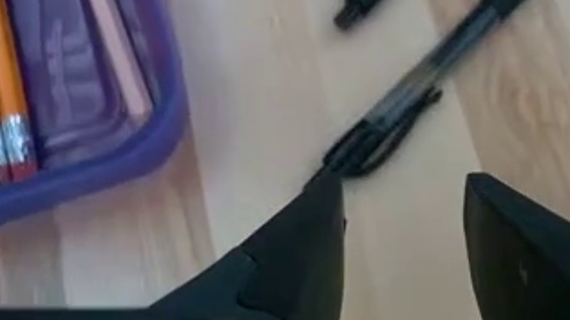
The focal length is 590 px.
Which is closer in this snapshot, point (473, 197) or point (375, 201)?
point (473, 197)

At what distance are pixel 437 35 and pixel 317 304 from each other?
5.65 inches

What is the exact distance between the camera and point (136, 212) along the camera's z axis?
186 millimetres

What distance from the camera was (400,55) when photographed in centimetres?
19.5

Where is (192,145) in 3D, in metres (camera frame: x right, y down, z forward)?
(-0.028, -0.005, 0.190)

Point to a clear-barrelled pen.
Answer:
(462,49)

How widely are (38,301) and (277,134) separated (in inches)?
3.27

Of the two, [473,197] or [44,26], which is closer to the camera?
[473,197]

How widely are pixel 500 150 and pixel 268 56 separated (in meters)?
0.083

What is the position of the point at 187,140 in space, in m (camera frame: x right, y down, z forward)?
(-0.030, -0.007, 0.190)

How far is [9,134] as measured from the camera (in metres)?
0.185

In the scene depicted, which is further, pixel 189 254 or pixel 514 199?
pixel 189 254

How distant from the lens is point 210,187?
187 millimetres

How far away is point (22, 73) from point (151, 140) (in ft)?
0.175

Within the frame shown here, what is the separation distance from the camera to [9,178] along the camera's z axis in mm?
184

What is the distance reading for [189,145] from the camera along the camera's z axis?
19.0cm

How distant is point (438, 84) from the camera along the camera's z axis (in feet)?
0.624

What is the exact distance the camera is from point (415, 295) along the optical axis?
0.176m
